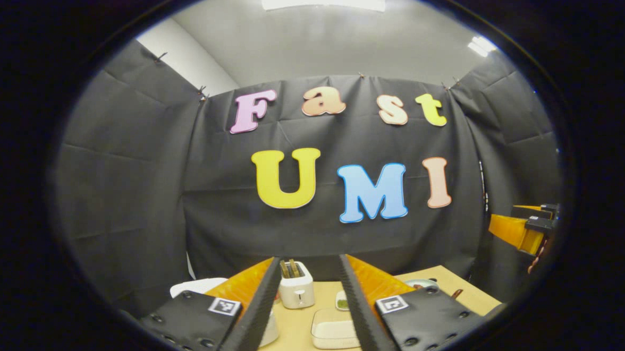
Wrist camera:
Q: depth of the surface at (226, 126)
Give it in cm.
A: 94.2cm
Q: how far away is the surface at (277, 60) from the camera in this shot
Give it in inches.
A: 66.5in
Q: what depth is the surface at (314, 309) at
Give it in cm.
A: 50.1cm
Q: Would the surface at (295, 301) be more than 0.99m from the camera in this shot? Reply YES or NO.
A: NO
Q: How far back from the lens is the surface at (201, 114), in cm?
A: 97.3cm
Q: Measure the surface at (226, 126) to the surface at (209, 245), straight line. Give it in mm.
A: 845mm
